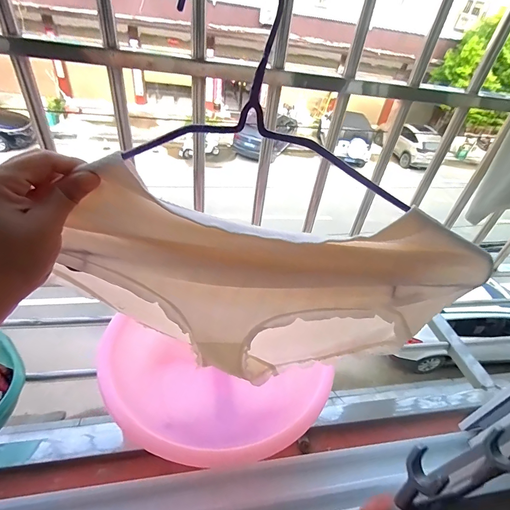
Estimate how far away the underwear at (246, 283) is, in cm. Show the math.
Edges: (70, 212), (479, 286)
Physical size ~ 41.6 cm
Size in the image = sqrt((479 - 70)**2 + (286 - 212)**2) = 416 px
Focal length ~ 320 px
Distance = focal length * physical size / size in the image = 320 * 41.6 / 416 = 32.0 cm
